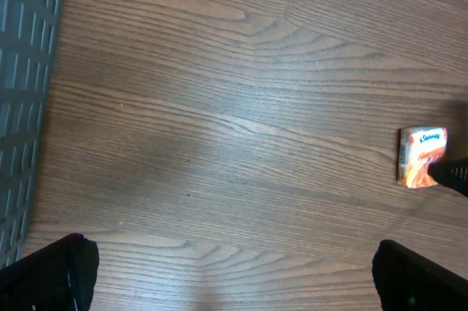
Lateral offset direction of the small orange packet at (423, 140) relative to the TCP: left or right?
right

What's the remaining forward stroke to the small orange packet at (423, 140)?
27.6 centimetres

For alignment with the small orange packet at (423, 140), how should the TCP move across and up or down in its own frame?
right by 24.6 centimetres, then down by 8.7 centimetres

